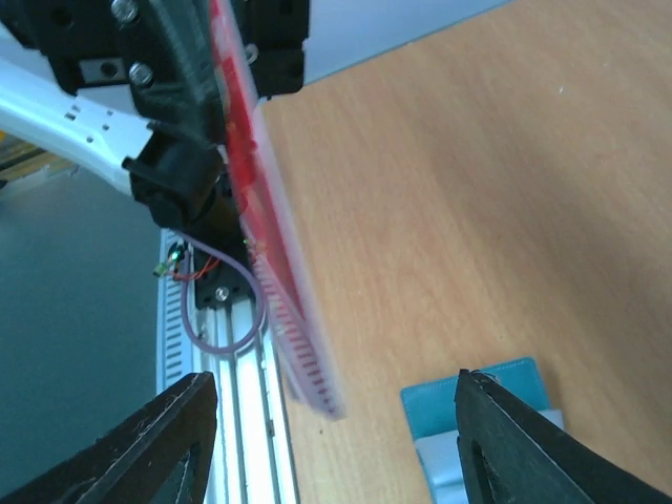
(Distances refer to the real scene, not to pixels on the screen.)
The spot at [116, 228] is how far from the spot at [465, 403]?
58.6 cm
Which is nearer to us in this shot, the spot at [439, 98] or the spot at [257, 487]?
the spot at [257, 487]
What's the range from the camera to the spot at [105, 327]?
48.4 cm
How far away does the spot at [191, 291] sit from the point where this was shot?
47.1 cm
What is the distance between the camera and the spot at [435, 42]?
59.1 cm
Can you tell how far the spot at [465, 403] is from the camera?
9.4 cm
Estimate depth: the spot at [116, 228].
57.2 cm
